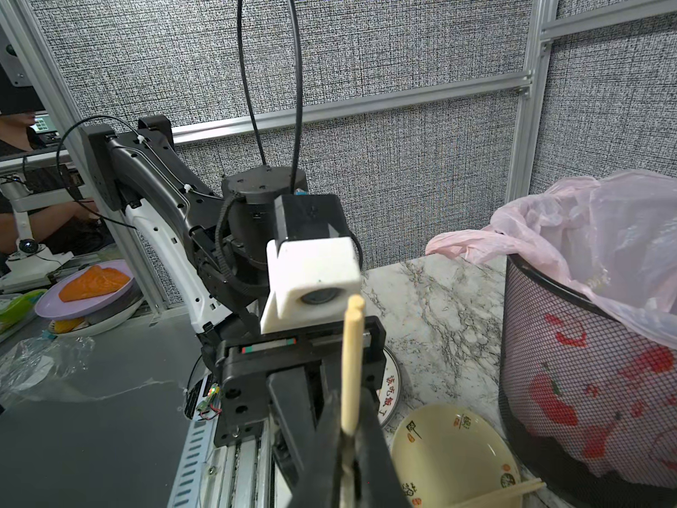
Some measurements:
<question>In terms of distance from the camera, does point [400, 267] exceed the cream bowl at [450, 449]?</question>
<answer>Yes.</answer>
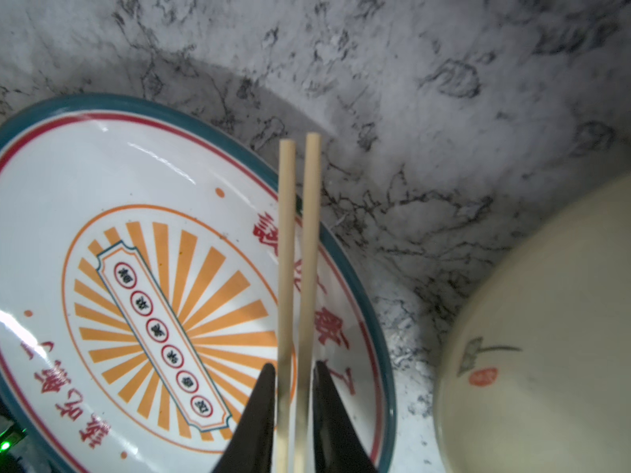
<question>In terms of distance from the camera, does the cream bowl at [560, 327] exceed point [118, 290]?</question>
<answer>No.</answer>
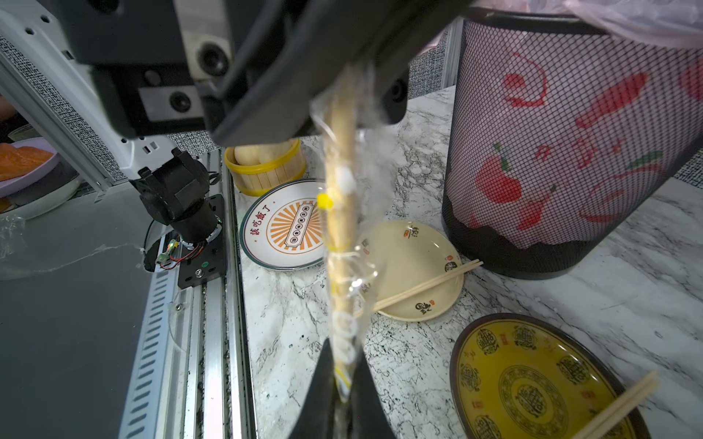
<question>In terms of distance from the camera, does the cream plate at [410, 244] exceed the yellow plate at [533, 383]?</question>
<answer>Yes.</answer>
